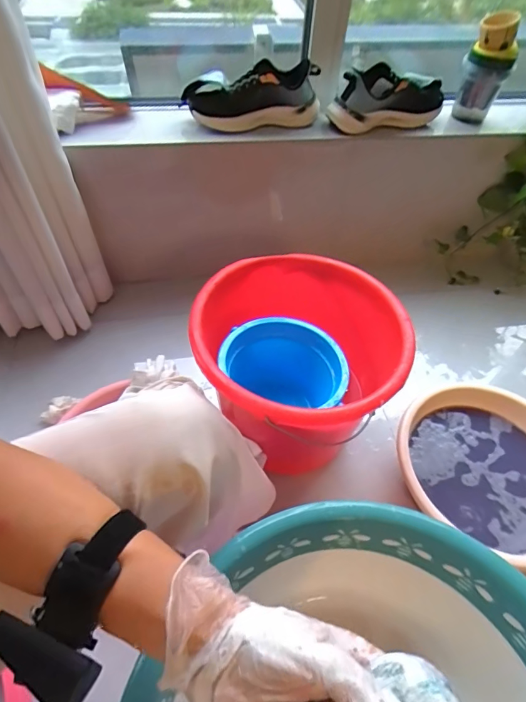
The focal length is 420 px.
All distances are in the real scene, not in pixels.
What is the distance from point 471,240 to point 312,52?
617 millimetres

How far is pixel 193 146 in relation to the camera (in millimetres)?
846

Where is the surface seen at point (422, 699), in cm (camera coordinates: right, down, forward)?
(8.4, 18.3, 21.9)

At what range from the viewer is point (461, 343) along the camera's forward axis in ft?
5.575

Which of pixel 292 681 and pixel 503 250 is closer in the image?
pixel 292 681

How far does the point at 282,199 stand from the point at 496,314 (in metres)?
1.087

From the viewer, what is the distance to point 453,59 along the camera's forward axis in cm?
119.7

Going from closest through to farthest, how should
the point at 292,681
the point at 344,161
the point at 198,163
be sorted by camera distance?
the point at 292,681, the point at 198,163, the point at 344,161

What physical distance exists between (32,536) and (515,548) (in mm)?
721

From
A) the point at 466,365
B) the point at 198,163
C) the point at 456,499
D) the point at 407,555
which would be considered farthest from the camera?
the point at 466,365

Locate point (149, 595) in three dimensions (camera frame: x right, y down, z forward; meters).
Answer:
(-0.068, 0.147, 0.251)

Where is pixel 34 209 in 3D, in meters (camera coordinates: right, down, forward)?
(-0.410, -0.253, 0.747)

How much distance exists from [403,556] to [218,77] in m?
0.921

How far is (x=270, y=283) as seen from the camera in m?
0.768

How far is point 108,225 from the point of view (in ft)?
3.347

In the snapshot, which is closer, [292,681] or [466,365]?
[292,681]

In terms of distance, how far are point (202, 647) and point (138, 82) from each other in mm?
1253

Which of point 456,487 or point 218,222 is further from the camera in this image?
point 218,222

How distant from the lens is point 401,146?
3.324ft

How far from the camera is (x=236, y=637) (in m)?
0.241

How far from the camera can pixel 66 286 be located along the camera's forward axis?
86.1cm

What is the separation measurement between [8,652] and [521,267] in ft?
4.393

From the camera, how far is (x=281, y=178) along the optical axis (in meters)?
1.014
